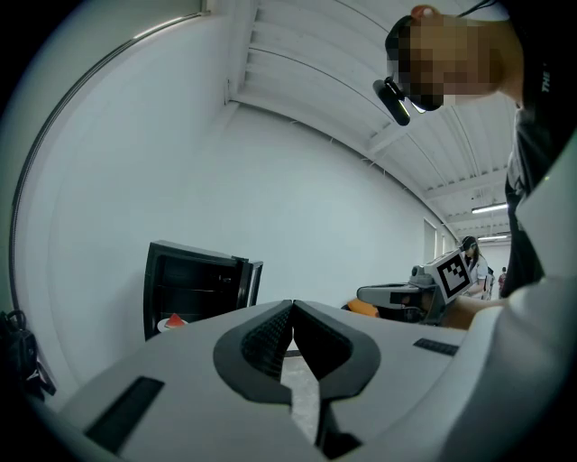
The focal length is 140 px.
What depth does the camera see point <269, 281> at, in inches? About 47.6 inches.
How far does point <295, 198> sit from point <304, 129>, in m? About 0.973 meters.
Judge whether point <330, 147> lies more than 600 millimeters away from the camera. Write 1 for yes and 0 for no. 1
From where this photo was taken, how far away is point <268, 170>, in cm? About 130.4 centimeters.
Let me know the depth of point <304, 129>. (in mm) About 1489 millimeters.
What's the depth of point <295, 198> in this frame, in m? About 1.364 meters.
